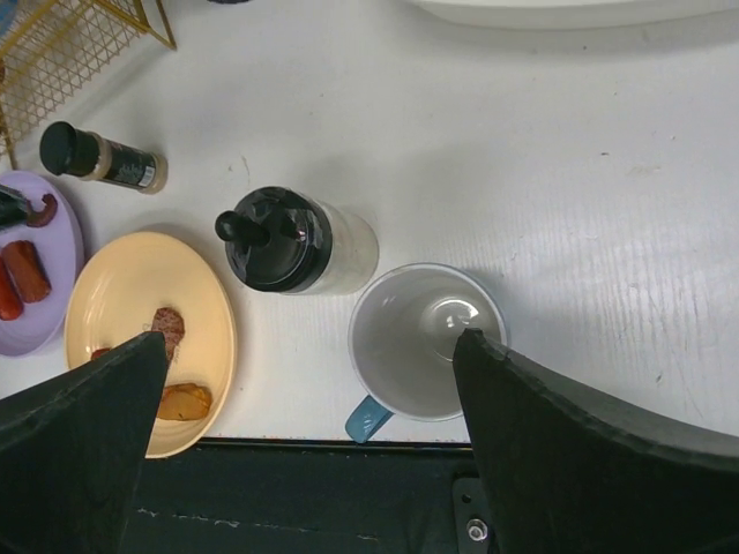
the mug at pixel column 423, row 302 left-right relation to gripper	right
